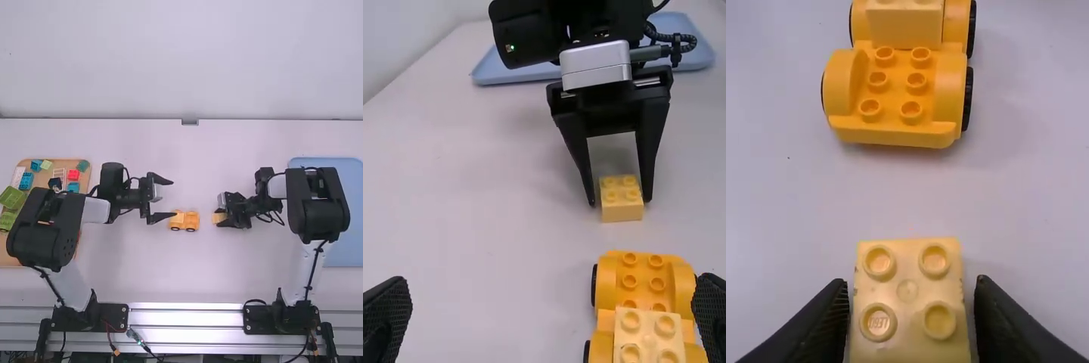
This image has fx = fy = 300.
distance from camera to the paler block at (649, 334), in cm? About 13.8 centimetres
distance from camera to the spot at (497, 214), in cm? About 26.7 centimetres
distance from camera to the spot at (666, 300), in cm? About 16.6 centimetres
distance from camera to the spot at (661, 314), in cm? About 14.2 centimetres
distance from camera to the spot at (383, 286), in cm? About 8.3 centimetres
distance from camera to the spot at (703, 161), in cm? About 27.9 centimetres
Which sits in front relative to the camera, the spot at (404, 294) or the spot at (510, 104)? The spot at (404, 294)
